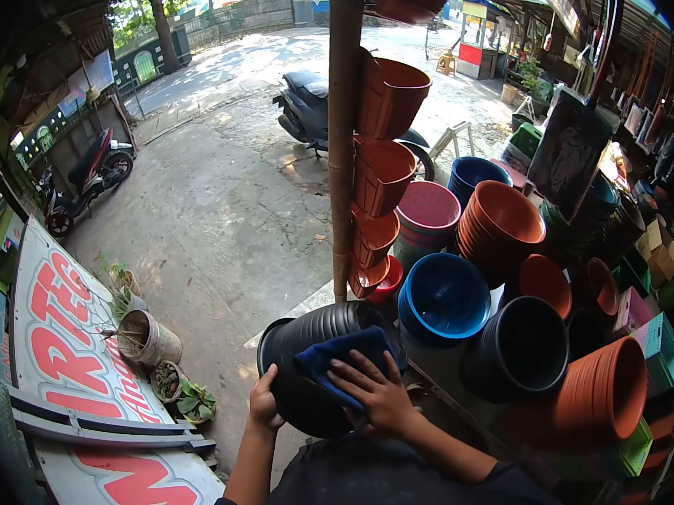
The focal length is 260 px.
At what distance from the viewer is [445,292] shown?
87.3cm

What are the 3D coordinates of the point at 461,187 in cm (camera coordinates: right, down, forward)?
(53.6, -28.1, 100.4)

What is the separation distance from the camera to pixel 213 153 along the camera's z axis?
2.650 meters

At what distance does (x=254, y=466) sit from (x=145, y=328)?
1426 mm

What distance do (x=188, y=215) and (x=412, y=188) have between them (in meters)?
2.003

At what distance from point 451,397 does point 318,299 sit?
3.347 feet

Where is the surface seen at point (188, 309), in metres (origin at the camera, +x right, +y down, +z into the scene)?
(-1.020, 0.387, 1.546)

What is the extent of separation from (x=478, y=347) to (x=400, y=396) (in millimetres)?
456

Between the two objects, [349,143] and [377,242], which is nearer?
[349,143]

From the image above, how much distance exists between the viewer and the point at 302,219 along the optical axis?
2039mm

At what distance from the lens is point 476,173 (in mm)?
1057

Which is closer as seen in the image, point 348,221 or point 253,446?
point 253,446

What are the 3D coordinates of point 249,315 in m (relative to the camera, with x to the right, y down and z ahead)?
(-0.560, 0.403, 1.563)

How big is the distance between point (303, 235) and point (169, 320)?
1.201 metres

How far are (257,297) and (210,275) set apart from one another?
44.0 centimetres

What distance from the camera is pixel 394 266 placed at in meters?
1.016

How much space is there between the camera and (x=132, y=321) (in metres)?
1.218

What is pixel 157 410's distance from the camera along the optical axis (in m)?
0.955

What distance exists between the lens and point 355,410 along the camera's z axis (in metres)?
0.329

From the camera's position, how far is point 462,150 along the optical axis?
257.8 cm
